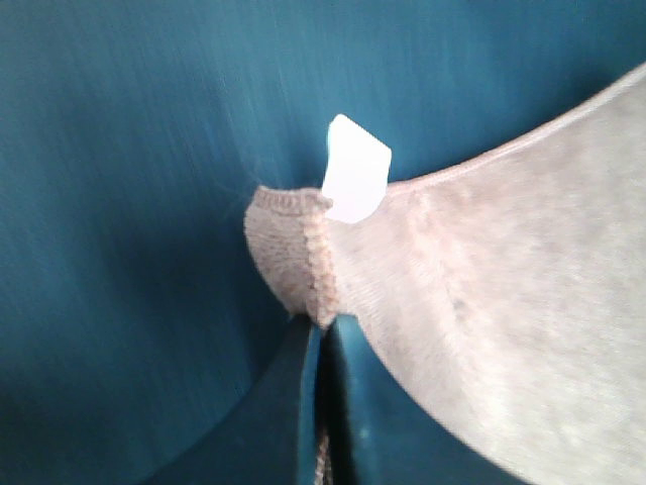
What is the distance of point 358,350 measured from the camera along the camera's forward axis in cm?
9.8

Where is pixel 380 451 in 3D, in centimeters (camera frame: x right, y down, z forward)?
(0.8, 3.1, 6.6)

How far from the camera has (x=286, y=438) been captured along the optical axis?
0.070 metres

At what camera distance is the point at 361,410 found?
0.078 meters

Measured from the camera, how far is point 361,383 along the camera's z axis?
0.086m

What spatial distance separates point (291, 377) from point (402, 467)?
0.029 m

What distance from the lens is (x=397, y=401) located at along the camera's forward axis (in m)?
0.082

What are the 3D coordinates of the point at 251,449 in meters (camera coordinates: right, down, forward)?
(-0.009, 0.031, 0.067)

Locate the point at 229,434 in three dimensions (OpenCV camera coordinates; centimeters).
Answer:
(-1.3, 3.1, 7.2)

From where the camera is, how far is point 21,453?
0.165m

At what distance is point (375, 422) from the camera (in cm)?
7.4

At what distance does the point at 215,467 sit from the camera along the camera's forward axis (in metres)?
0.062

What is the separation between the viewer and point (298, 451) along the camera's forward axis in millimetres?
67
